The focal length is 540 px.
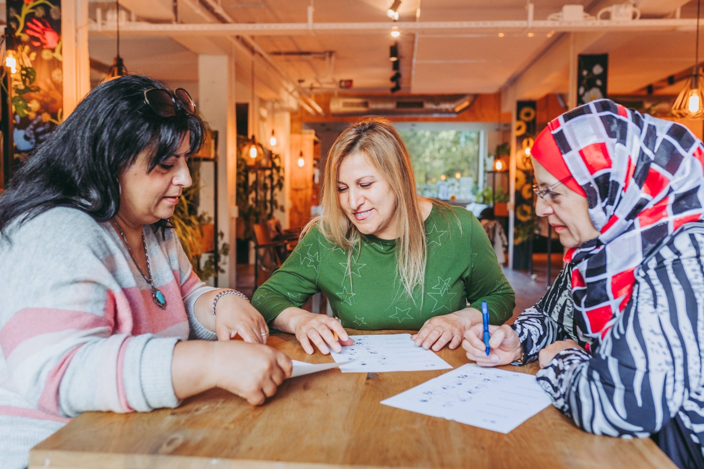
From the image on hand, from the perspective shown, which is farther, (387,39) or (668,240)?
(387,39)

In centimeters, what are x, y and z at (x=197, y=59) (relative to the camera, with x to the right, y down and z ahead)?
(-261, -296, 910)

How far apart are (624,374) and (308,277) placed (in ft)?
4.27

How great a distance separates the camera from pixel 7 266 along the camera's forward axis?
3.45 feet

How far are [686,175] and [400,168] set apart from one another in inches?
43.6

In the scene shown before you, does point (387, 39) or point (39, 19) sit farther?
point (387, 39)

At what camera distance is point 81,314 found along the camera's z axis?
1.04 m

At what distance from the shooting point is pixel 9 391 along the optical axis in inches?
44.0

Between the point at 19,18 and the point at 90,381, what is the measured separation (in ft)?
11.3

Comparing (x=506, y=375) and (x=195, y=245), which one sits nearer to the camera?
(x=506, y=375)

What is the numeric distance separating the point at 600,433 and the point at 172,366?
0.81m

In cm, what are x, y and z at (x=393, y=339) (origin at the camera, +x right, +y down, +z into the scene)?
(13, 33, 169)

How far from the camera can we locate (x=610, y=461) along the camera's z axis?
0.90 meters

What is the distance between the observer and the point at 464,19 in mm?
6422

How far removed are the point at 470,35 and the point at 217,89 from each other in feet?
11.5

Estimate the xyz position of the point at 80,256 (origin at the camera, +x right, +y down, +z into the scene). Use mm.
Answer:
(-543, 44, 1081)

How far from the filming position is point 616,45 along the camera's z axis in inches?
255

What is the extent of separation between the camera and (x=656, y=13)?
5.42m

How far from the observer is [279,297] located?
2.02m

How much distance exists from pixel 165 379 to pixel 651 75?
37.6 feet

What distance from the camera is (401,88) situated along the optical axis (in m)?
12.3

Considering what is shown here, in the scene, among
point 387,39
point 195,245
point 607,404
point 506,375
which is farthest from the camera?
point 387,39

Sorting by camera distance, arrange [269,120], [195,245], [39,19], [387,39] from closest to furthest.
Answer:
1. [39,19]
2. [195,245]
3. [387,39]
4. [269,120]
